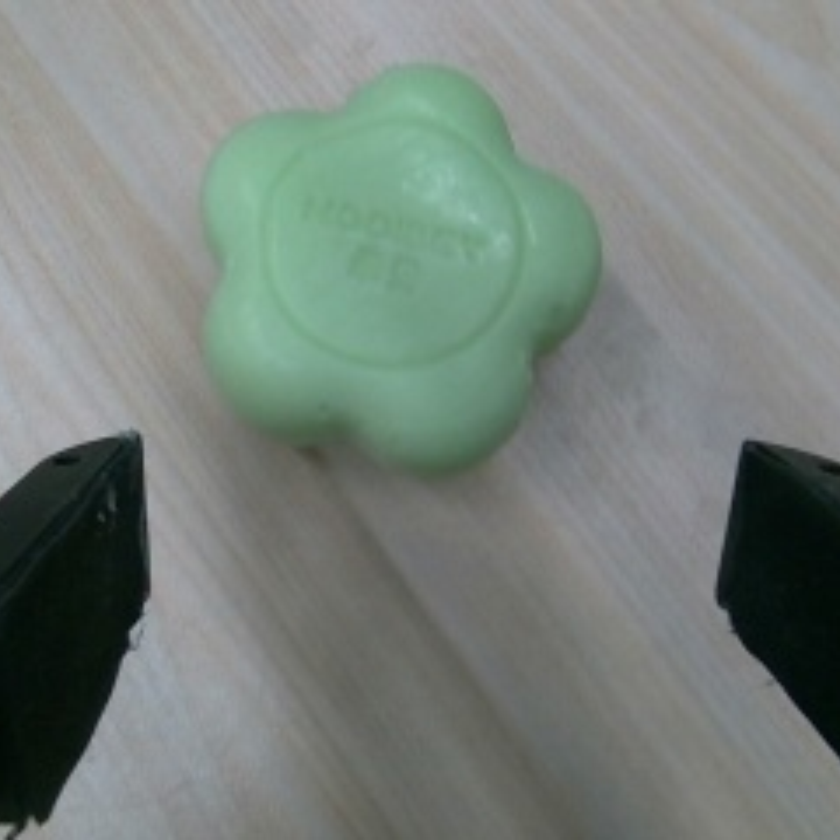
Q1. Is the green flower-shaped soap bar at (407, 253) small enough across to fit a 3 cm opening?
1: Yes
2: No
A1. 2

